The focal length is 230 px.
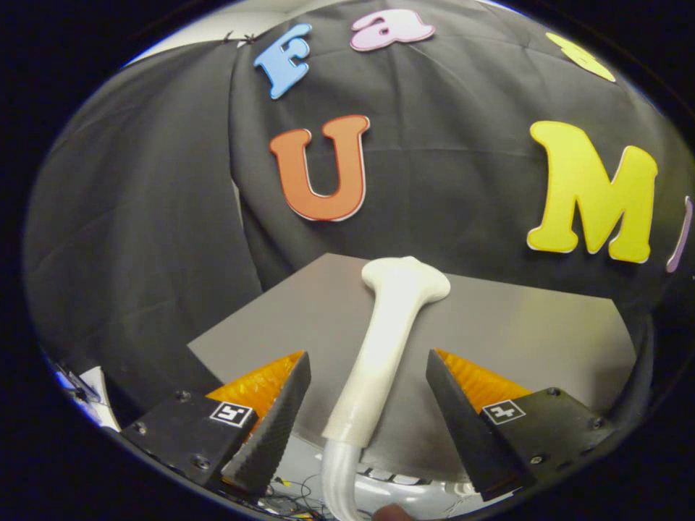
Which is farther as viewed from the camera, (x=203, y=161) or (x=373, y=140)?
(x=203, y=161)

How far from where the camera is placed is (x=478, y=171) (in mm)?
376

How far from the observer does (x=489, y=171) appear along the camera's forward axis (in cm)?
36.2

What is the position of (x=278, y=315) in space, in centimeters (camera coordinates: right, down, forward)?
(-7.3, 6.5, 22.9)

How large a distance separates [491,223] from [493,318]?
1.009 ft

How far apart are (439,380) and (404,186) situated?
1.480 ft

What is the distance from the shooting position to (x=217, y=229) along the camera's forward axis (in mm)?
620

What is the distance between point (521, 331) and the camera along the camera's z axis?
163 mm

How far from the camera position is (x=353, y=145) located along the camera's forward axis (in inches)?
18.59

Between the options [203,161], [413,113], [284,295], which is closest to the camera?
[284,295]

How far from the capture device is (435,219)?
471 mm

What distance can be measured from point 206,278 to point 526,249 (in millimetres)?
847

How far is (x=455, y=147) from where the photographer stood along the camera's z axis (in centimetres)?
37.7

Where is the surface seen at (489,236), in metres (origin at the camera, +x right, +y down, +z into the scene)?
(0.295, -0.058, 0.420)

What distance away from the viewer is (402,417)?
11.6 centimetres

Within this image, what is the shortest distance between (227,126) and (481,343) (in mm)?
831

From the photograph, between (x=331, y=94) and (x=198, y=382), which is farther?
(x=198, y=382)
